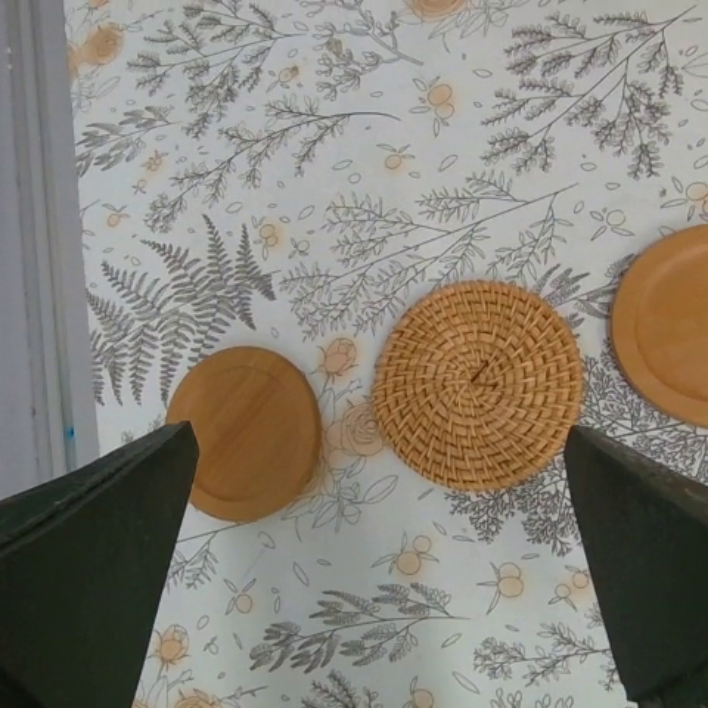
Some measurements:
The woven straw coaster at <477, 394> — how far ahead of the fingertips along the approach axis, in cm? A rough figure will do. 10
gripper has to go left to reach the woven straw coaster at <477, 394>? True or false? false
